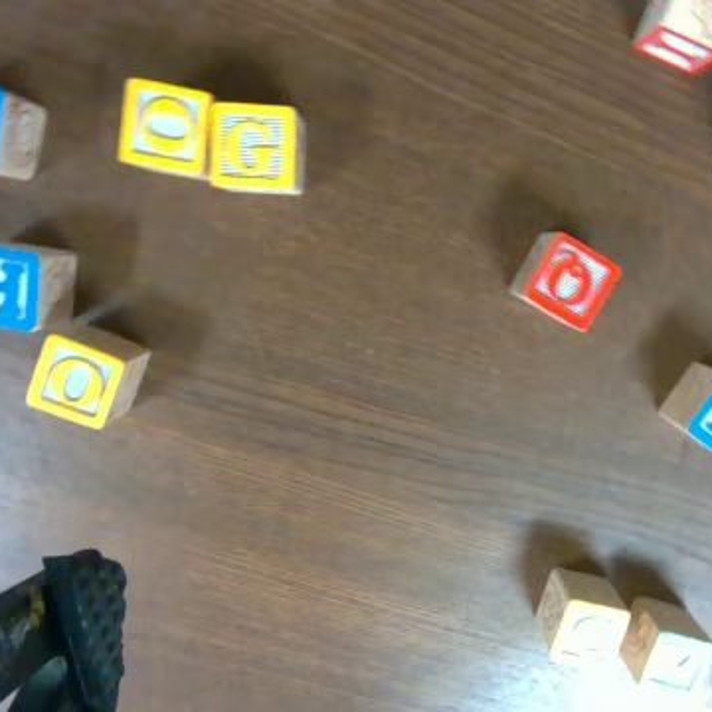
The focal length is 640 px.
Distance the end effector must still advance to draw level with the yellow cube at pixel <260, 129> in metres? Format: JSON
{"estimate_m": 0.182}
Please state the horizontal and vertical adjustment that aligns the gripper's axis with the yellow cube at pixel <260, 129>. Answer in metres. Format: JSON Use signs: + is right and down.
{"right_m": -0.066, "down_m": -0.043}
